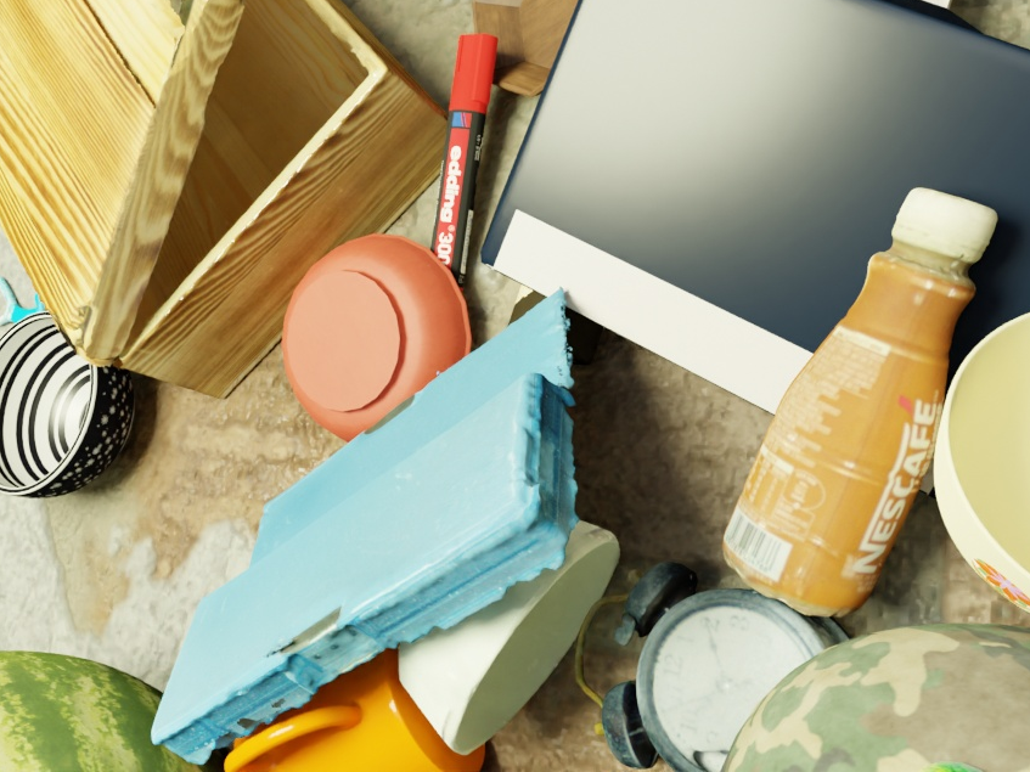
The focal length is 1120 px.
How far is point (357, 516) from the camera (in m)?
0.498
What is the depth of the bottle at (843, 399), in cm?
43.7
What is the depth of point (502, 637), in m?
0.468
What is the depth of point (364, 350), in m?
0.598
